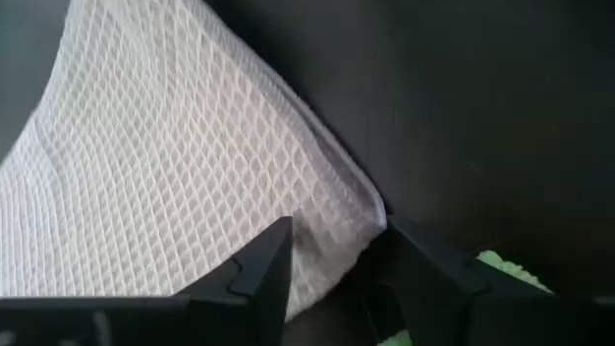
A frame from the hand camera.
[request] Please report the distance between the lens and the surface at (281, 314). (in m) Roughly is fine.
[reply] ~0.08 metres.
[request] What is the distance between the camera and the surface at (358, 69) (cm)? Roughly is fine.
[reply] ~13 centimetres.
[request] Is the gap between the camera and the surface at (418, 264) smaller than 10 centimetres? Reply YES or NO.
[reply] YES.
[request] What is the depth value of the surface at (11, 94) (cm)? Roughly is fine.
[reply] ~26 centimetres.
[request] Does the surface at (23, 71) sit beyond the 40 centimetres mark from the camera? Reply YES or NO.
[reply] NO.
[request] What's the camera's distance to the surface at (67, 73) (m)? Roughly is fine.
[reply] ~0.20 metres.
